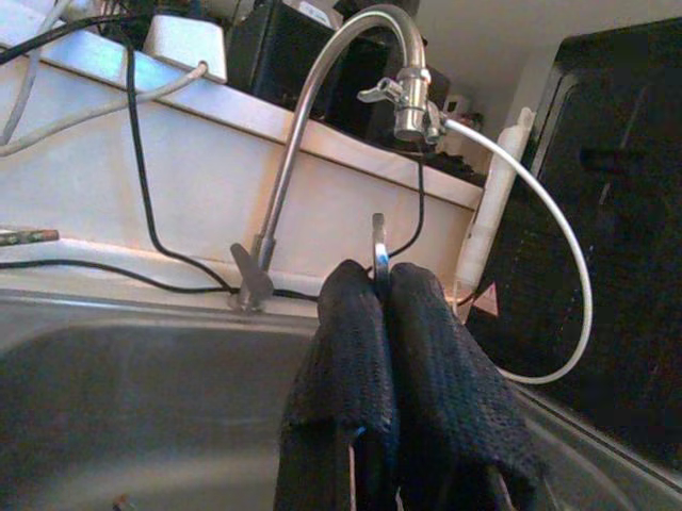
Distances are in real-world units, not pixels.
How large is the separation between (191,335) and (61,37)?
0.948ft

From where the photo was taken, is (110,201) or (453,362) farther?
(110,201)

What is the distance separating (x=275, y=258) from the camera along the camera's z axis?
572 millimetres

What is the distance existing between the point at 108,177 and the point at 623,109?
570 mm

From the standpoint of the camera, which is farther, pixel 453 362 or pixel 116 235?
pixel 116 235

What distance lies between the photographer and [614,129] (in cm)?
48.8

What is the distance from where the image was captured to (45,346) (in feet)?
1.097

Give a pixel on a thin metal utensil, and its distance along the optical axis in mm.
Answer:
(378, 256), 97 mm

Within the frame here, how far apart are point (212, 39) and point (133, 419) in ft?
1.255

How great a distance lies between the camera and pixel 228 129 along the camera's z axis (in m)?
0.490

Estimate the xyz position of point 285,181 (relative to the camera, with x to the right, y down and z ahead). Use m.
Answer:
(-0.068, -0.085, 0.483)

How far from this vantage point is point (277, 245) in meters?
0.567

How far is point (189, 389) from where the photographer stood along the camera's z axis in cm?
44.3

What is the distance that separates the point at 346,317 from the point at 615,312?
19.23 inches

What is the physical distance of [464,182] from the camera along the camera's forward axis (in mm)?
683

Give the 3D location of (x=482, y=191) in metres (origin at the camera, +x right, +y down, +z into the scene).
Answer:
(0.228, -0.109, 0.710)

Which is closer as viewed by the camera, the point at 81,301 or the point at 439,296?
the point at 439,296

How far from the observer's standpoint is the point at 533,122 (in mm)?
575
